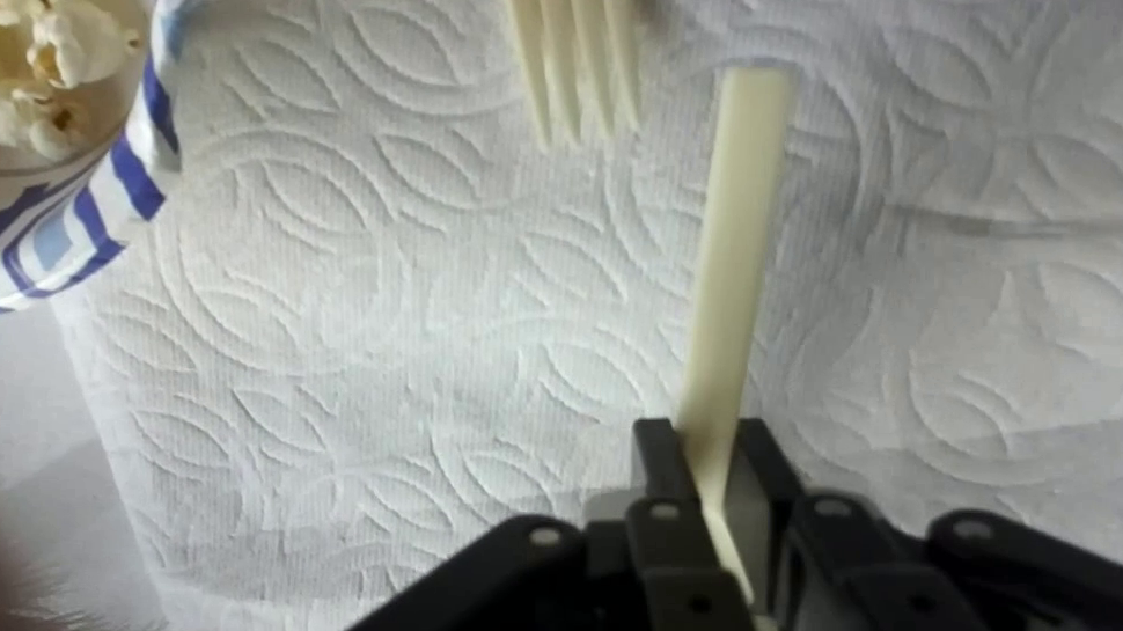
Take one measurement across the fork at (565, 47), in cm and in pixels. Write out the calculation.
True span ~ 2.4 cm
Opposite edges: (516, 52), (633, 41)
Span in the image = sqrt((633 - 516)**2 + (52 - 41)**2) = 118 px
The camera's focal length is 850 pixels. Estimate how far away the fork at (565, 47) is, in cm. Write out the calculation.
Depth = focal length * true span / span in the image = 850 * 2.4 / 118 = 17.3 cm
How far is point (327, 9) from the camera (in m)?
0.180
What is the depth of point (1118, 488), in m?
0.189
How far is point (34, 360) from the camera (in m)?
0.216
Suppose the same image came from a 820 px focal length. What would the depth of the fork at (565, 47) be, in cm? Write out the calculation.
Depth = focal length * true span / span in the image = 820 * 2.4 / 118 = 16.7 cm
